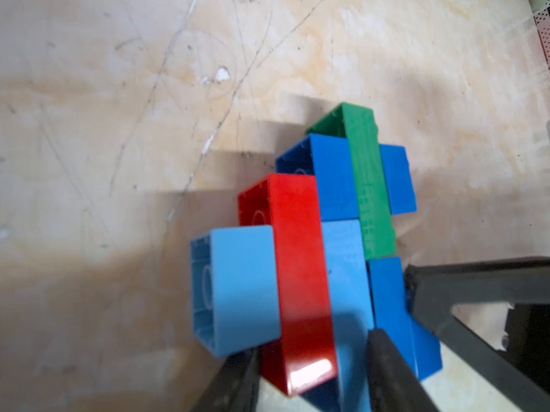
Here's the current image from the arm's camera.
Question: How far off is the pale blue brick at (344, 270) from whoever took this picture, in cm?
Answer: The depth is 9.5 centimetres.

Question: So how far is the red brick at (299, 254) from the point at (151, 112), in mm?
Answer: My estimate is 74 millimetres.

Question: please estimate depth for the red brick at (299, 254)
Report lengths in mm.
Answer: 87 millimetres or so.

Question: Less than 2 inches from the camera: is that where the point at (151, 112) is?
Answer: no

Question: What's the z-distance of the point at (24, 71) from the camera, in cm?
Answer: Looks like 9.2 centimetres.

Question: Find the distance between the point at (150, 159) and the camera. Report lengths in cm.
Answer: It's 10.3 centimetres away.

